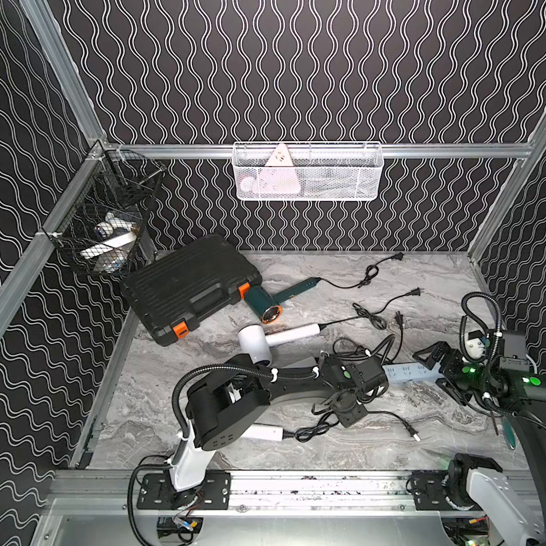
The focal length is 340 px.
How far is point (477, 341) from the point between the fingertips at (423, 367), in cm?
13.3
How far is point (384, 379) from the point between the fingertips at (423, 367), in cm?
14.2
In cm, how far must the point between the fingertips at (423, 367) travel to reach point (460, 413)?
19.7
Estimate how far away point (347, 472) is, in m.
0.79
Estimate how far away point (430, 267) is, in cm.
119.8
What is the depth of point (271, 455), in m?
0.81
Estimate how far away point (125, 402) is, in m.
0.89
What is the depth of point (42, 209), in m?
0.73
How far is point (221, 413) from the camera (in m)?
0.49
